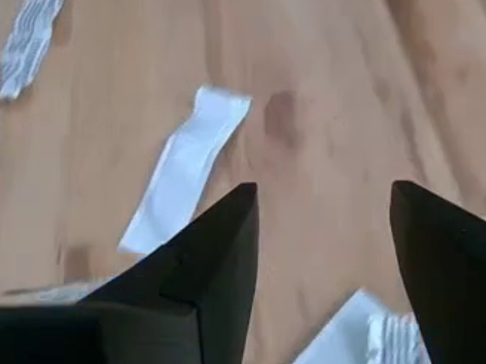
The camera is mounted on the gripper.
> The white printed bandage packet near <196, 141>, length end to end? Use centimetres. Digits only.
8.8
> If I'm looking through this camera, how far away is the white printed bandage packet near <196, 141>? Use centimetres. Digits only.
23.3
